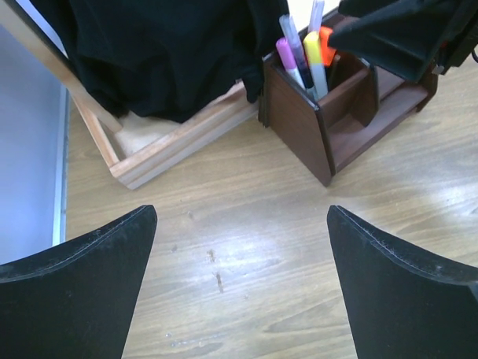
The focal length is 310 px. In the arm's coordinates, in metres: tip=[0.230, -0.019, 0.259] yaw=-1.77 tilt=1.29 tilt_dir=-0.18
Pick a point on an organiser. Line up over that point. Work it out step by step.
Organiser: pixel (311, 130)
Where the gripper would land: (262, 270)
Offset right in the image ≈ 0.059 m
Offset up in the image ≈ 0.135 m
Image right, in the arm's axes = (cos(yaw), sin(yaw)) = (cos(-1.77), sin(-1.77)) = (-0.198, -0.980)
Image up, in the arm's axes = (-sin(yaw), cos(yaw)) = (0.980, -0.198)
Move = offset right · image right + offset up · image up = 0.059 · (-0.198, -0.980) + 0.135 · (0.980, -0.198) = (0.121, -0.085) m
New position = tip + move = (0.230, -0.019) + (0.121, -0.085) = (0.351, -0.104) m
Length of the move = √(0.121² + (-0.085)²) = 0.148 m
Lined up before the move (within 0.02 m)? 0.148 ≥ 0.02, so no
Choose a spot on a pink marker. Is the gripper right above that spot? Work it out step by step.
Pink marker: pixel (281, 44)
Where the gripper would land: (262, 270)
Offset right in the image ≈ 0.029 m
Offset up in the image ≈ 0.190 m
Image right, in the arm's axes = (cos(yaw), sin(yaw)) = (cos(-1.77), sin(-1.77)) = (-0.198, -0.980)
Image up, in the arm's axes = (-sin(yaw), cos(yaw)) = (0.980, -0.198)
Move = offset right · image right + offset up · image up = 0.029 · (-0.198, -0.980) + 0.190 · (0.980, -0.198) = (0.180, -0.066) m
New position = tip + move = (0.230, -0.019) + (0.180, -0.066) = (0.410, -0.085) m
Length of the move = √(0.180² + (-0.066)²) = 0.192 m
Lined up (within 0.02 m)? 0.192 ≥ 0.02, so no
